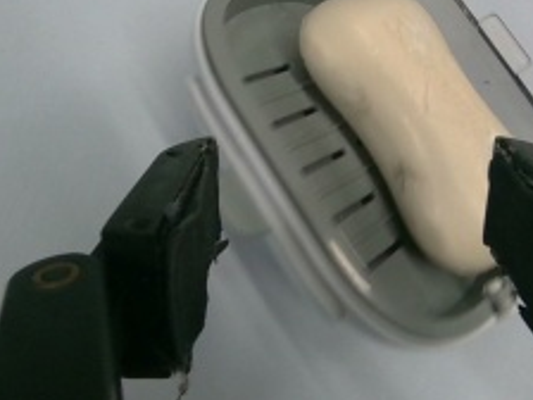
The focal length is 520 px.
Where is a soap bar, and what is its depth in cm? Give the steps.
Location: (391, 79)
Edge pixels: (373, 156), (475, 91)
Span in pixels = sqrt((475 - 373)^2 + (156 - 91)^2) = 121 px
Physical span ≈ 3.7 cm
Distance from the camera = focal length * physical span / span in pixels = 520 * 3.7 / 121 = 15.9 cm
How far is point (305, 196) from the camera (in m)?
0.13
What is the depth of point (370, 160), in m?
0.15
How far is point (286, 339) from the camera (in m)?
0.18
